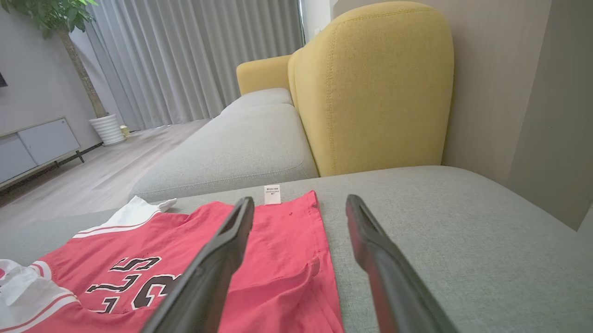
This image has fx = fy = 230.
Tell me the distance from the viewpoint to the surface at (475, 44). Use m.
approximately 0.439 meters
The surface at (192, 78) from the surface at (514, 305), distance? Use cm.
approximately 398.4 centimeters
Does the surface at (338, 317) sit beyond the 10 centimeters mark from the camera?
yes
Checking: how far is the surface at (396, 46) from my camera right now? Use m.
approximately 0.446 meters
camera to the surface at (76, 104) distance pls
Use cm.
approximately 275.0 centimeters
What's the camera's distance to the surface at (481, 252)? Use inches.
approximately 9.6 inches
